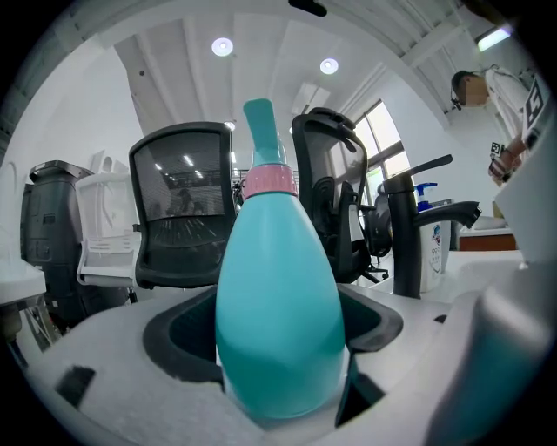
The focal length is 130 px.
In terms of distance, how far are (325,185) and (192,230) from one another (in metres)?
0.570

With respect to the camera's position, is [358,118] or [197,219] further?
[358,118]

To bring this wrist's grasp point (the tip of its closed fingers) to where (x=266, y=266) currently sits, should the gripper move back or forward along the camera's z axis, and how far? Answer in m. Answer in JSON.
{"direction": "back", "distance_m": 0.034}

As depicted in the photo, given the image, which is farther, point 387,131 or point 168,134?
point 387,131

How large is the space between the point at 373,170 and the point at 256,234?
5.226 meters

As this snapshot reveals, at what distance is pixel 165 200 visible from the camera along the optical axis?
1.369 ft

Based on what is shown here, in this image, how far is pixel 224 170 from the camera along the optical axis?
0.423 meters

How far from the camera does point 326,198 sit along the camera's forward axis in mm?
550

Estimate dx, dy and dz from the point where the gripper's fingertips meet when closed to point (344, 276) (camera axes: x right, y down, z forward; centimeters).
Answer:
(24.8, 15.5, 35.1)

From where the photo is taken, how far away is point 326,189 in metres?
0.543

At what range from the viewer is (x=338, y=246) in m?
0.483

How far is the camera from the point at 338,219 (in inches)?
20.55

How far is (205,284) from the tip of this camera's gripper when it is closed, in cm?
41.9

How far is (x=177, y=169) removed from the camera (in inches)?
15.26

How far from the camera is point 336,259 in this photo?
47.4cm

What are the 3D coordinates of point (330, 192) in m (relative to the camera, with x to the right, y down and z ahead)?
(0.231, -0.135, 0.555)

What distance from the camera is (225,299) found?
7.6 centimetres

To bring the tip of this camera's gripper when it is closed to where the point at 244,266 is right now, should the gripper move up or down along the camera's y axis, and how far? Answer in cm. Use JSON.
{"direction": "up", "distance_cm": 2.6}

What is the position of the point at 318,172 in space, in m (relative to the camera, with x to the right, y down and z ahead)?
(0.167, -0.207, 0.508)

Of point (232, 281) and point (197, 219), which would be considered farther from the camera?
point (197, 219)

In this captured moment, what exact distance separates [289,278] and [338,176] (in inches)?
24.49

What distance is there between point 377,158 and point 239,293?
16.662 feet

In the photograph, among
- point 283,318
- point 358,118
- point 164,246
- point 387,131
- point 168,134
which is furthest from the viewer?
point 358,118

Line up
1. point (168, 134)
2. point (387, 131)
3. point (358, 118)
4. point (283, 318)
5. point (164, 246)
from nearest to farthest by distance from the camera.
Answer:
point (283, 318) < point (168, 134) < point (164, 246) < point (387, 131) < point (358, 118)

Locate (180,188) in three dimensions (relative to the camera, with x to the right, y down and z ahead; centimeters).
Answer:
(-36.3, -12.9, 41.4)

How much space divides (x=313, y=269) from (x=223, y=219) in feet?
1.511
